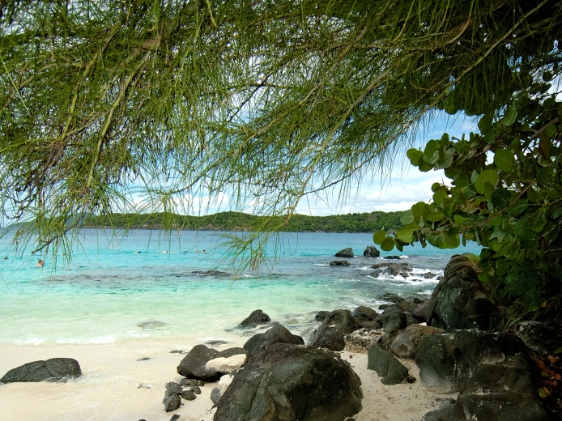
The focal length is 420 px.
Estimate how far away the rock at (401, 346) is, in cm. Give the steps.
Edge pixels: (403, 331), (403, 358)
Physical size ~ 23.5 cm
Size in pixels = 358 - 331 = 27 px
Depth = focal length * physical size / size in pixels = 420 * 23.5 / 27 = 365.6 cm
